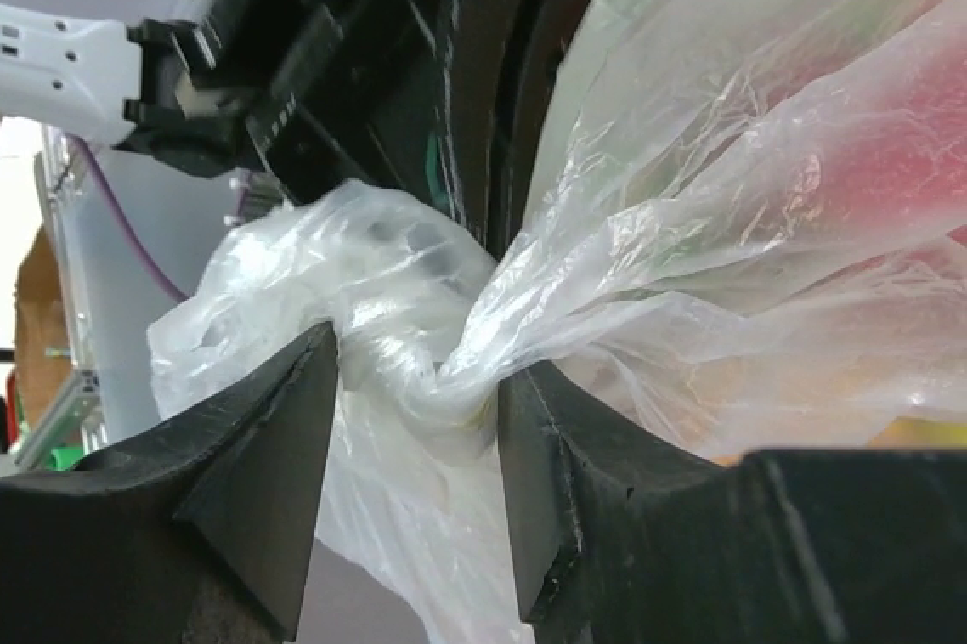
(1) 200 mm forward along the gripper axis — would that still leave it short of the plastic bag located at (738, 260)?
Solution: No
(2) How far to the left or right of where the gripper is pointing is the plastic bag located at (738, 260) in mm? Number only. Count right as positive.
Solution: 112
